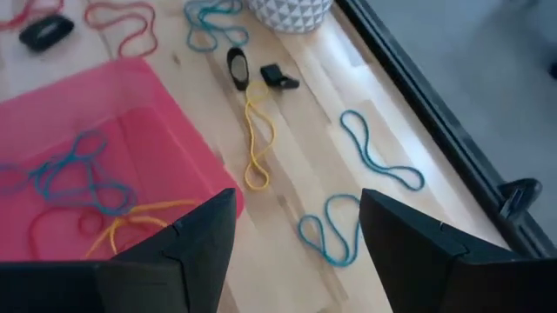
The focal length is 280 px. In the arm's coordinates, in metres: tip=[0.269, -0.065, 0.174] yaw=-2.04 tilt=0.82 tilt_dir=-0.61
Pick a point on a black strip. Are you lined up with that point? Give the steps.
Black strip: pixel (528, 242)
Spot straight below the gripper: (258, 257)
Offset right in the image ≈ 0.318 m
Offset up in the image ≈ 0.023 m
Image right, in the arm's axes = (cos(yaw), sin(yaw)) = (cos(-2.04), sin(-2.04)) = (-0.452, -0.892)
Image up, in the arm's axes = (-sin(yaw), cos(yaw)) = (0.892, -0.452)
Move = offset right * image right + offset up * image up = 0.318 * (-0.452, -0.892) + 0.023 * (0.892, -0.452) = (-0.123, -0.294) m
Goal = tip + move = (0.269, -0.065) + (-0.123, -0.294) = (0.146, -0.359) m
Distance to move = sqrt((-0.123)^2 + (-0.294)^2) = 0.319 m
Lined up (within 0.02 m)? 0.319 >= 0.02, so no
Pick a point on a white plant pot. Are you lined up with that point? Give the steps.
White plant pot: pixel (289, 16)
Spot straight below the gripper: (258, 257)
Offset right in the image ≈ 0.027 m
Offset up in the image ≈ 0.303 m
Image right, in the arm's axes = (cos(yaw), sin(yaw)) = (cos(-2.04), sin(-2.04)) = (-0.452, -0.892)
Image up, in the arm's axes = (-sin(yaw), cos(yaw)) = (0.892, -0.452)
Move = offset right * image right + offset up * image up = 0.027 * (-0.452, -0.892) + 0.303 * (0.892, -0.452) = (0.258, -0.161) m
Goal = tip + move = (0.269, -0.065) + (0.258, -0.161) = (0.527, -0.226) m
Distance to move = sqrt(0.258^2 + (-0.161)^2) = 0.304 m
Lined up (within 0.02 m)? 0.304 >= 0.02, so no
